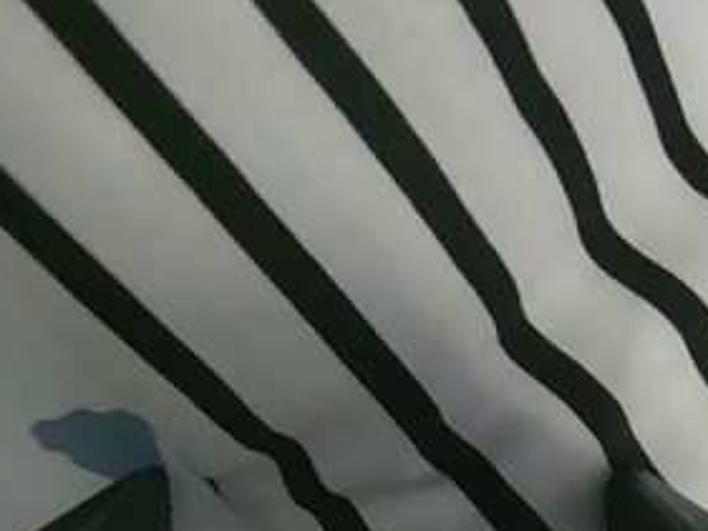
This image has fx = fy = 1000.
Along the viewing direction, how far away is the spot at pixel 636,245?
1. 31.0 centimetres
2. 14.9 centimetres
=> 2
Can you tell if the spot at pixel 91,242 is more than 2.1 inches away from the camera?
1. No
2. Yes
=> 2
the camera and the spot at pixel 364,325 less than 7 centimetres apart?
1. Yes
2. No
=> 2
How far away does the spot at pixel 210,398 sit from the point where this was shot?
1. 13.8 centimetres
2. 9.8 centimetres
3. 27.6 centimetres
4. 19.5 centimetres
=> 1
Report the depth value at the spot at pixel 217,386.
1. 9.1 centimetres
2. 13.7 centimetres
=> 2
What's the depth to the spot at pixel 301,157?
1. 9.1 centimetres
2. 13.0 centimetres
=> 2
